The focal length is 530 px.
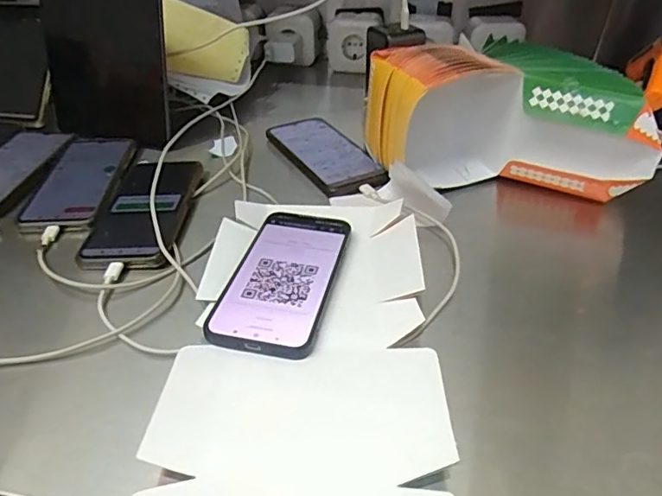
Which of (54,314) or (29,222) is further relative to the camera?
(29,222)

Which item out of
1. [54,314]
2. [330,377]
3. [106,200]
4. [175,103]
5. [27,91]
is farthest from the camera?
[27,91]

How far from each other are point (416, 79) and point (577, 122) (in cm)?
15.7

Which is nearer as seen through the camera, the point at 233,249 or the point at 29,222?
the point at 233,249

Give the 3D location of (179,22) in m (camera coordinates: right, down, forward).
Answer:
(-0.194, -0.290, 0.676)

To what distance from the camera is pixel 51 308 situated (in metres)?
0.415

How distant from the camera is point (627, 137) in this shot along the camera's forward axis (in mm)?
475

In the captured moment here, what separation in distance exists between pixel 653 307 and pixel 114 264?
0.614 meters

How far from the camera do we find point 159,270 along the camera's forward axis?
454 mm

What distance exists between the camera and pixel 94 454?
31.5 cm

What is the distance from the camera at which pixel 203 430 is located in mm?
309

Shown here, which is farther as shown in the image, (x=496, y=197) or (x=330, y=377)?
(x=496, y=197)

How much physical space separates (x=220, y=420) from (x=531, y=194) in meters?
0.406

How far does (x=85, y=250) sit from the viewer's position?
0.466 meters

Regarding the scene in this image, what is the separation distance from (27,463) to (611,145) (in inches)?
20.43

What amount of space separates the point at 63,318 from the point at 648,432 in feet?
2.023

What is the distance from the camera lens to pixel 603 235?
1.763 ft

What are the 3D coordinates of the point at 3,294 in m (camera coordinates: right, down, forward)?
(-0.271, 0.038, 0.436)

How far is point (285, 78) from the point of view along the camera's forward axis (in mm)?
830

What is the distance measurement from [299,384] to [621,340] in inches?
19.15

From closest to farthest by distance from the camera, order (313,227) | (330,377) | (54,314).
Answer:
(330,377) → (54,314) → (313,227)

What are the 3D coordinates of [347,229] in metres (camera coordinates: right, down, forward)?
(0.015, -0.017, 0.475)

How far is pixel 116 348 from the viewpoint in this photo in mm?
385
